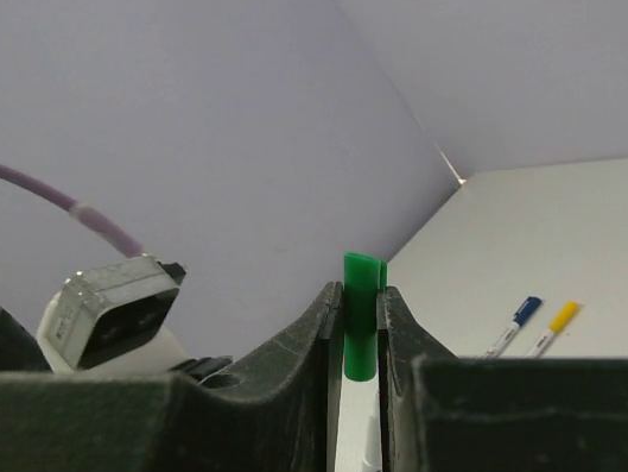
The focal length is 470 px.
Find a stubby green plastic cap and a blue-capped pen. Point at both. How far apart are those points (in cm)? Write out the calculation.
Stubby green plastic cap: pixel (363, 270), depth ≈ 14.2 cm
Blue-capped pen: pixel (532, 303), depth ≈ 54.4 cm
Difference in the image plane ≈ 19.3 cm
Depth difference = 54.4 - 14.2 = 40.2 cm
Distance = √(difference in the image plane² + depth difference²) = √(19.3² + 40.2²) = 44.6 cm
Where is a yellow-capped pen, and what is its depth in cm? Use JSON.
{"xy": [569, 312], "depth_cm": 49.9}
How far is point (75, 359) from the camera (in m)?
0.194
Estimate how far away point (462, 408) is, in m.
0.032
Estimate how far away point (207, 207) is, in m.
0.763
